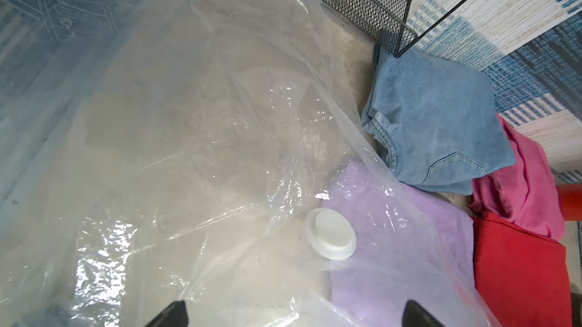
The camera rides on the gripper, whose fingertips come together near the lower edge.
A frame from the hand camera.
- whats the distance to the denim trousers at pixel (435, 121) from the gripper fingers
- About 38.4 centimetres from the denim trousers at pixel (435, 121).
